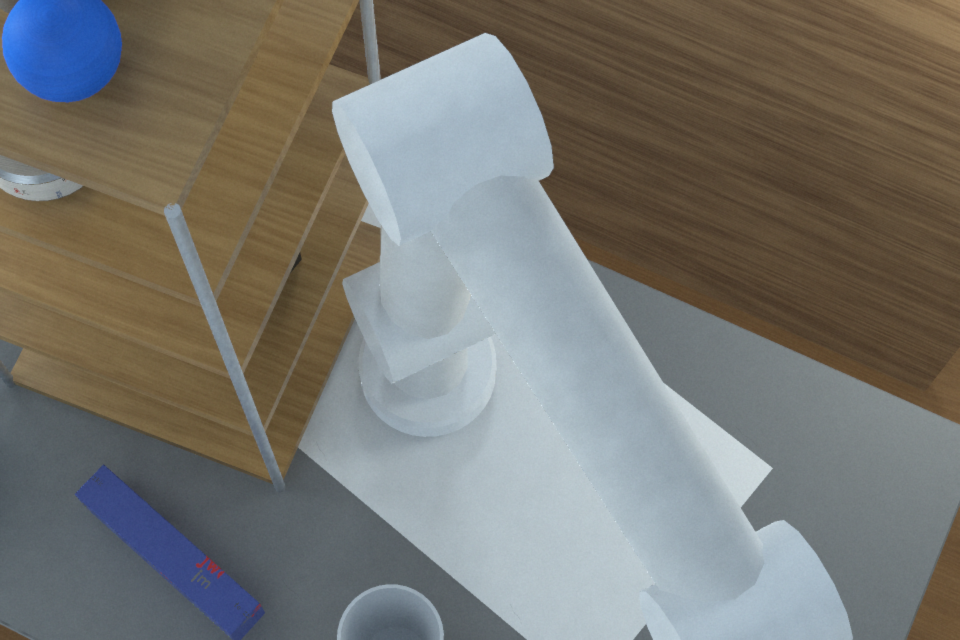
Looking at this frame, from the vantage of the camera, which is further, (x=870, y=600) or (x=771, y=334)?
(x=771, y=334)

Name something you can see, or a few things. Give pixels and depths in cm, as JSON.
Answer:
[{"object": "ball", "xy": [62, 47], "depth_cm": 97.9}]

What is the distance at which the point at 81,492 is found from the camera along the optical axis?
1539 mm

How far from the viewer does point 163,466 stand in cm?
159.4

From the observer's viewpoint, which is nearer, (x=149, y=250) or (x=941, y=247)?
(x=149, y=250)

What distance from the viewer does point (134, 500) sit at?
153.7 cm

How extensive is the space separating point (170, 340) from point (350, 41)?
40.45 inches

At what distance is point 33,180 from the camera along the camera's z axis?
114.6cm

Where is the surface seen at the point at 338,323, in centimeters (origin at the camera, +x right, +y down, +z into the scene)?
(-13.1, 0.3, 162.8)

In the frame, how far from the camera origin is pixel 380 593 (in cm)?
145.9

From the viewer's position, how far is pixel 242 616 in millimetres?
1502

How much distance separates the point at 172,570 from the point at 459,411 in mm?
286

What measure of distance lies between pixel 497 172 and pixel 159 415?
65.0cm

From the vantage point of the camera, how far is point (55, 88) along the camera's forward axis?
0.99m

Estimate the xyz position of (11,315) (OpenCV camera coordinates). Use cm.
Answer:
(-39.0, -0.4, 146.8)

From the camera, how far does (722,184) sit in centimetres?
213.9

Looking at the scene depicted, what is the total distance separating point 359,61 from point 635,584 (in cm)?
98.0

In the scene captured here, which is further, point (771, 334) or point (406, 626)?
point (771, 334)
